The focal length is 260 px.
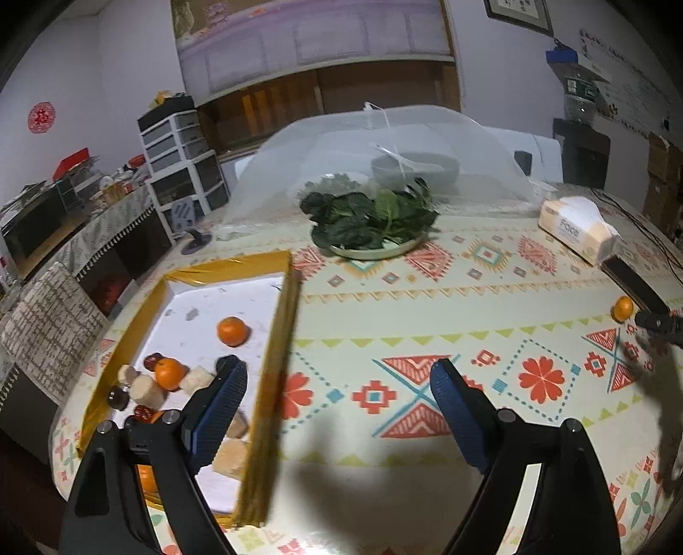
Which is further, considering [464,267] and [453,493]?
[464,267]

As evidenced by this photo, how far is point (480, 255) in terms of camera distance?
34.2 centimetres

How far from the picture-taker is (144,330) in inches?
11.93

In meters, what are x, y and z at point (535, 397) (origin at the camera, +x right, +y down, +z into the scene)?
(0.178, 0.098, 0.172)

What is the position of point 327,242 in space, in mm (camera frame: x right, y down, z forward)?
(-17, -68, 380)

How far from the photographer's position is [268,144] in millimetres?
497

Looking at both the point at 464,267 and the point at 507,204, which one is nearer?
the point at 464,267

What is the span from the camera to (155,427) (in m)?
0.06

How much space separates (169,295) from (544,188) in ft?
2.74

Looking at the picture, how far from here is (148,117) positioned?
3.158ft

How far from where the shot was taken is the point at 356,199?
371 mm

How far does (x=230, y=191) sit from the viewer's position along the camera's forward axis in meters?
1.53

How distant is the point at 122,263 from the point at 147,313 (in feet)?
5.99

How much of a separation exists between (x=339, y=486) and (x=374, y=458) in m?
0.04

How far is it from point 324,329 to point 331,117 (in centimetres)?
47.4

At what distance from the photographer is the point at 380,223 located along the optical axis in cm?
36.3

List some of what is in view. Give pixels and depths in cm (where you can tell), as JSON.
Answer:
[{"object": "mesh food cover", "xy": [384, 141]}, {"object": "yellow-rimmed tray", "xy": [277, 342], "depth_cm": 24.1}]
